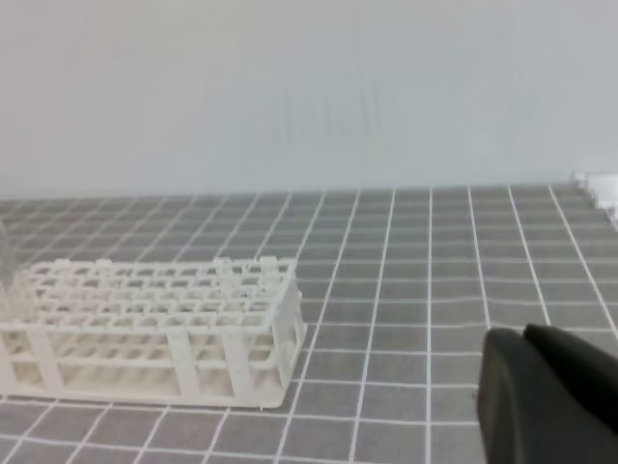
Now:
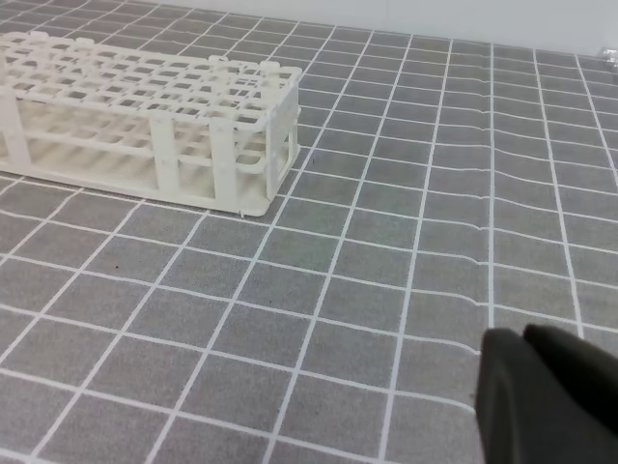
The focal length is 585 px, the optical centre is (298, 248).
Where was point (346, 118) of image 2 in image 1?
[345, 287]
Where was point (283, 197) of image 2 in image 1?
[297, 382]
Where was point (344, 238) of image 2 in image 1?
[359, 418]
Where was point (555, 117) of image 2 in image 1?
[539, 255]
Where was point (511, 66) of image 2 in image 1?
[489, 207]
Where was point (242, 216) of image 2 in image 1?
[261, 409]
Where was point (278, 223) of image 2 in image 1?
[296, 412]
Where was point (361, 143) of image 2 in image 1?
[363, 311]
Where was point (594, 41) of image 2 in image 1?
[563, 170]
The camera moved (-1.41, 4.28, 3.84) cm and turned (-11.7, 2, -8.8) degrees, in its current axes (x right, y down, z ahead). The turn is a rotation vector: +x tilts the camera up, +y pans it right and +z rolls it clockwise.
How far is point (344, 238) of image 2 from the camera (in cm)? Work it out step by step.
In image 1: (359, 418)
Lens distortion: small
Corrected for the turn = (359, 418) rotated by (11.7, -2, 8.8) degrees = (320, 300)
Shift in y = 300 - 238 = 62 px
Pixels from centre = 300 - 248 = 52 px
Depth = (focal length × move down - pixels from centre × move ahead) / shift = (585 × 4.28 - 52 × 3.84) / 62 = (2503.8 - 199.68) / 62 = 2304.12 / 62 = 37.2 cm
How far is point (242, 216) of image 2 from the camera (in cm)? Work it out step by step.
In image 1: (261, 409)
Lens distortion: small
Corrected for the turn = (261, 409) rotated by (11.7, -2, 8.8) degrees = (227, 278)
Shift in y = 278 - 216 = 62 px
Pixels from centre = 278 - 248 = 30 px
Depth = (focal length × move down - pixels from centre × move ahead) / shift = (585 × 4.28 - 30 × 3.84) / 62 = (2503.8 - 115.2) / 62 = 2388.6 / 62 = 38.5 cm
